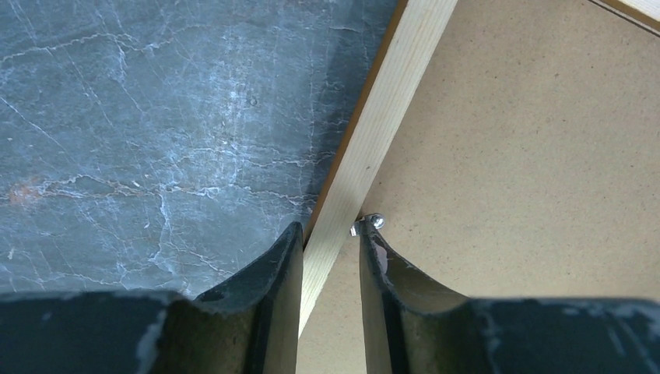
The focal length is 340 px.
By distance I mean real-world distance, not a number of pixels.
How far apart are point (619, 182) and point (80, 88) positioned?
0.24 metres

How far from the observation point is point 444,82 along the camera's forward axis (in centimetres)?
14.0

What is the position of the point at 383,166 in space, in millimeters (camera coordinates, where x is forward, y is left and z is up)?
(154, -22, 10)

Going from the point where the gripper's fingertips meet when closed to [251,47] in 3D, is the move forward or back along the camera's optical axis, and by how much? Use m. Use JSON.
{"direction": "back", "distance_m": 0.021}

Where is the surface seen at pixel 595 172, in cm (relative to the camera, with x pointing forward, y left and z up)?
(15.7, -12.3, 0.7)

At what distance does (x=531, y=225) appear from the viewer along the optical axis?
16.9 cm

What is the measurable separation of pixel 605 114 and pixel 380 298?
0.14 metres

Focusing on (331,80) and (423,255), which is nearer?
(331,80)

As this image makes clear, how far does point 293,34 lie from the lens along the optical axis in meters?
0.13

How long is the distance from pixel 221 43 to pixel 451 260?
0.488 feet

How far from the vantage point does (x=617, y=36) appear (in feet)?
0.44

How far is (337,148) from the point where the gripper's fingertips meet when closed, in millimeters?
36

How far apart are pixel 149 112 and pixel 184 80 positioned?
21 mm

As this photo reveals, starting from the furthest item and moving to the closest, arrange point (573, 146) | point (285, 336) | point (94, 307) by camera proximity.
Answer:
point (573, 146) → point (285, 336) → point (94, 307)

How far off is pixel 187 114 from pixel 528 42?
0.14 metres

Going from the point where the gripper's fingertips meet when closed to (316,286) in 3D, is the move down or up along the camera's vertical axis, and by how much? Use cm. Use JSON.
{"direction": "down", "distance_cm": 3.1}

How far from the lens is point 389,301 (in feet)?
0.22

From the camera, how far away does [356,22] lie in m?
0.13

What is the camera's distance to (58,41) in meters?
0.13

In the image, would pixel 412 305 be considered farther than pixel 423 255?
No

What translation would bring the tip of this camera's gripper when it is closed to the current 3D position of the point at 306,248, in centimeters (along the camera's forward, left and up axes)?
(0.8, 1.2, -1.0)

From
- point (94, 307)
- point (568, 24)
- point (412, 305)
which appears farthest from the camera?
point (568, 24)

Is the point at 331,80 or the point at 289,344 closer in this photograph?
the point at 289,344

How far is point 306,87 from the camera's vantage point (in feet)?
0.45

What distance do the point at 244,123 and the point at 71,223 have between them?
10.0cm

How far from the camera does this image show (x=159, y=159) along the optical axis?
0.480 feet

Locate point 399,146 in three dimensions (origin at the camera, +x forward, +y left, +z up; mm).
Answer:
(150, -29, 18)
